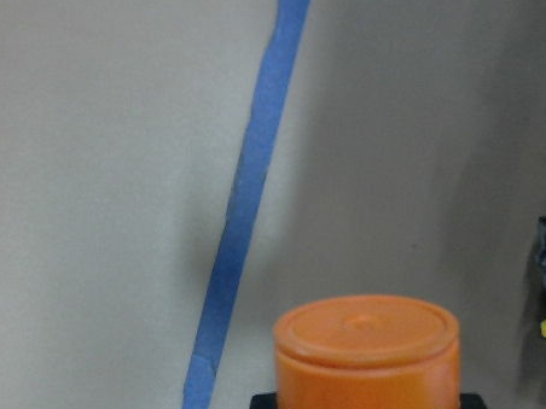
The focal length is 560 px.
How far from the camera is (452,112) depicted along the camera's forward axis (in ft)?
0.58

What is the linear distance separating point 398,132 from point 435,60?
2.5 cm

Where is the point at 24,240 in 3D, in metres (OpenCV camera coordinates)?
(-0.081, 0.012, 0.191)

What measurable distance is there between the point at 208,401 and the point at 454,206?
0.11 m

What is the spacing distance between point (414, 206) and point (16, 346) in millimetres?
143

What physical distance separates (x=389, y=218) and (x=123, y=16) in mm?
105

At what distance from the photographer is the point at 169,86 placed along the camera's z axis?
0.18m

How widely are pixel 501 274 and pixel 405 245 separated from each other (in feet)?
0.12

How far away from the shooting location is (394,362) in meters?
0.12

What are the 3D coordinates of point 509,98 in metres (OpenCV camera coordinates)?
(0.075, -0.034, 0.175)

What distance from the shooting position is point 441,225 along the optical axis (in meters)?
0.18

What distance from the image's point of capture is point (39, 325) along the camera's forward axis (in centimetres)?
19.6

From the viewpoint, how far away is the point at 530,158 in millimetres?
177

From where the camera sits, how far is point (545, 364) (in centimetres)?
18.9

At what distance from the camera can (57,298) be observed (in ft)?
0.64

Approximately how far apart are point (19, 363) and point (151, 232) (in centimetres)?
6.6

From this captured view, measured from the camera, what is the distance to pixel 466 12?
172 millimetres

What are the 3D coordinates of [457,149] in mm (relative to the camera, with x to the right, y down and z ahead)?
(60, -18, 178)
